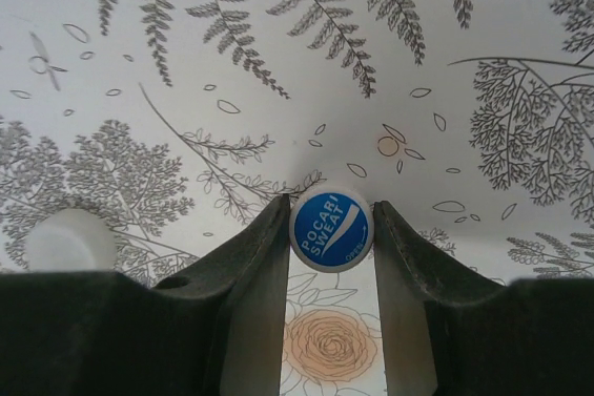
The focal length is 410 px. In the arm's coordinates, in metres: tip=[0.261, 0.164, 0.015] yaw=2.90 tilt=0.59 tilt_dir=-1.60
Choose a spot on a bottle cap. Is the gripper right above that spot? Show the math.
Bottle cap: at (330, 217)
Going straight down, the gripper lands at: (333, 206)
Gap right in the image ≈ 0.000 m
Gap up in the image ≈ 0.002 m
Image right, in the arm's axes = (cos(yaw), sin(yaw)) = (cos(2.90), sin(2.90)) = (-0.971, 0.239)
Image up, in the arm's axes = (-sin(yaw), cos(yaw)) = (-0.239, -0.971)
Move = gap right · image right + gap up · image up = 0.000 · (-0.971, 0.239) + 0.002 · (-0.239, -0.971) = (0.000, -0.002) m
Goal = tip + move = (0.261, 0.164) + (0.000, -0.002) = (0.261, 0.162) m
Distance to move = √(0.000² + (-0.002)²) = 0.002 m
Lined up (within 0.02 m)? 0.002 < 0.02, so yes
